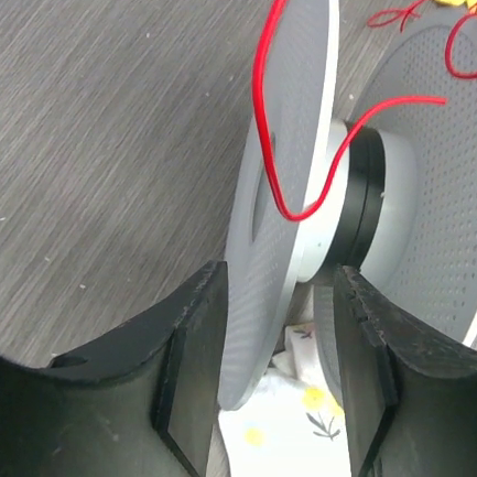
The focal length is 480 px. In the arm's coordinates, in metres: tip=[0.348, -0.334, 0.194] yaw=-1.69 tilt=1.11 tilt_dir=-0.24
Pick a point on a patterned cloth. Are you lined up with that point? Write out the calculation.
Patterned cloth: at (284, 437)
Spot straight below the gripper: (278, 272)
Offset right in the image: about 0.036 m
Offset up in the image: about -0.083 m
Image right, in the arm's axes = (cos(yaw), sin(yaw)) = (cos(-1.69), sin(-1.69)) = (-0.119, -0.993)
Image up, in the arm's axes = (-sin(yaw), cos(yaw)) = (0.993, -0.119)
Move = offset right * image right + offset up * image up = 0.036 * (-0.119, -0.993) + (-0.083) * (0.993, -0.119) = (-0.087, -0.026) m
Goal = tip + move = (0.348, -0.334) + (-0.087, -0.026) = (0.261, -0.360) m
Length of the move = sqrt((-0.087)^2 + (-0.026)^2) = 0.091 m
Lined up (within 0.02 m)? 0.091 >= 0.02, so no
